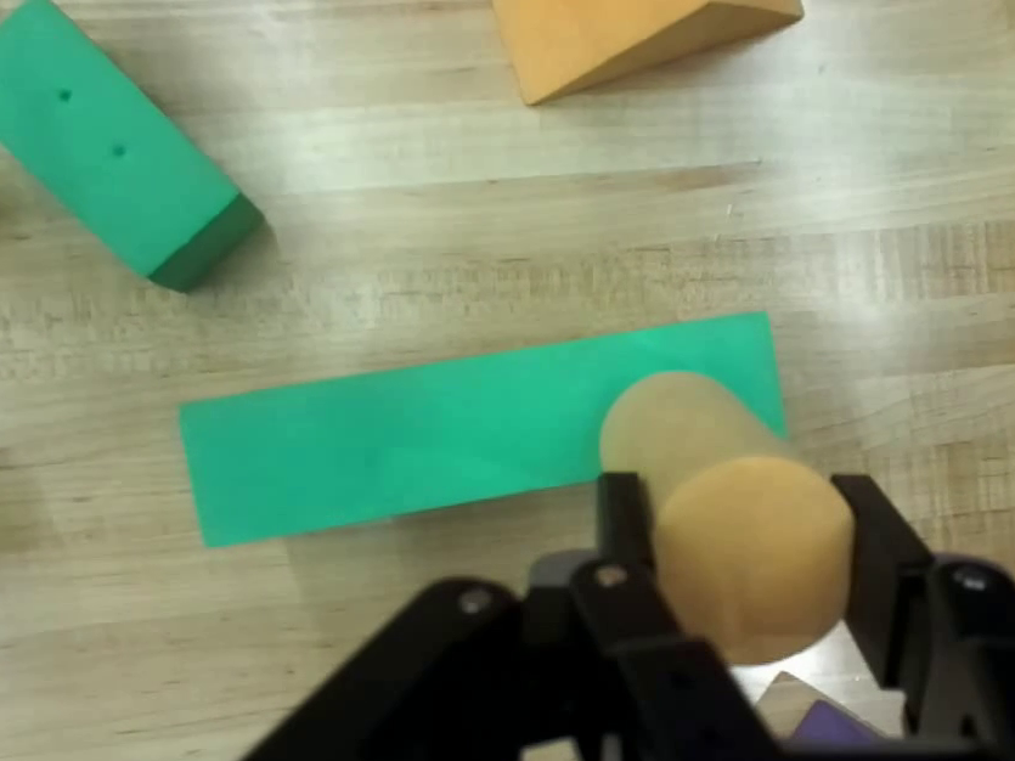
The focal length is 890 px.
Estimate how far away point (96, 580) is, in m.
0.287
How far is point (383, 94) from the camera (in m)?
0.291
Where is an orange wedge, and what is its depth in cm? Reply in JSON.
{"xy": [639, 38], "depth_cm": 26.6}
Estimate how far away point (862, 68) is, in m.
0.313
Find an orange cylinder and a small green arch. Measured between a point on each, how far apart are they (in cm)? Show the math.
Orange cylinder: pixel (755, 559), depth ≈ 14.9 cm
Small green arch: pixel (100, 140), depth ≈ 24.6 cm
Difference in the image plane ≈ 19.1 cm
Depth difference = 24.6 - 14.9 = 9.7 cm
Total distance = √(difference in the image plane² + depth difference²) = √(19.1² + 9.7²) = 21.4 cm
